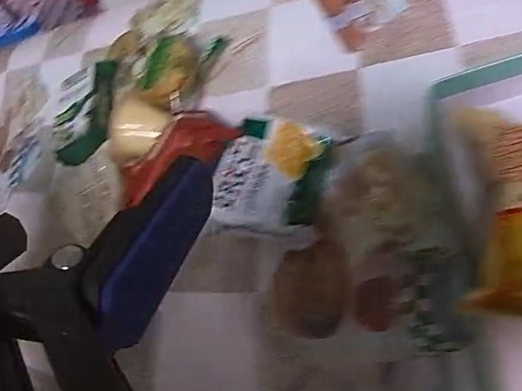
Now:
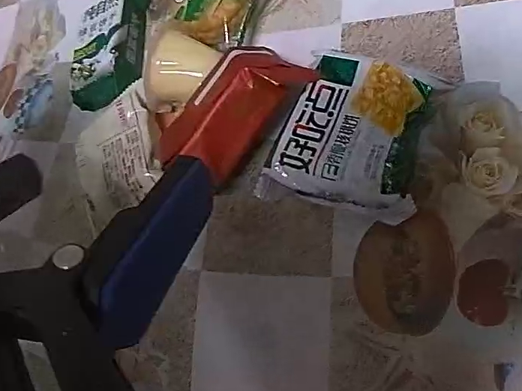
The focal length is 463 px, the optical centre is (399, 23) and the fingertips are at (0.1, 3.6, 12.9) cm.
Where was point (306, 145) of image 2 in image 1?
[231, 189]
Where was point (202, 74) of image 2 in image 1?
[155, 134]
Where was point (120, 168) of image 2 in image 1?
[96, 211]
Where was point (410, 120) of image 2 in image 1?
[311, 166]
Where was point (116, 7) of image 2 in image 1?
[88, 78]
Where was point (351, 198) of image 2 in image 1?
[265, 229]
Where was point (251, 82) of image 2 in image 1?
[192, 140]
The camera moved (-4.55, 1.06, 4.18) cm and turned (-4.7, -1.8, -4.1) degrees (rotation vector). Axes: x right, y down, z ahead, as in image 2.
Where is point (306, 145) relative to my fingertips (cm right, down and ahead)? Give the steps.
In image 1: (231, 189)
Lens distortion: too large to triangulate
Estimated depth ≈ 17.3 cm
Right of the camera ≈ -3.6 cm
Down from the camera ≈ 4.7 cm
From the fingertips = (right, down, depth) - fingertips = (-3.6, 4.7, 17.3) - (0.1, 3.6, 12.9) = (-3.7, 1.1, 4.4) cm
Is that point where the fingertips would close? no
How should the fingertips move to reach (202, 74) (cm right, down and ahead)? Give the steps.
In image 1: (155, 134)
Lens distortion: too large to triangulate
Estimated depth ≈ 20.7 cm
Right of the camera ≈ -9.5 cm
Down from the camera ≈ 2.4 cm
From the fingertips = (right, down, depth) - fingertips = (-9.5, 2.4, 20.7) - (0.1, 3.6, 12.9) = (-9.6, -1.2, 7.8) cm
Is that point where the fingertips would close? no
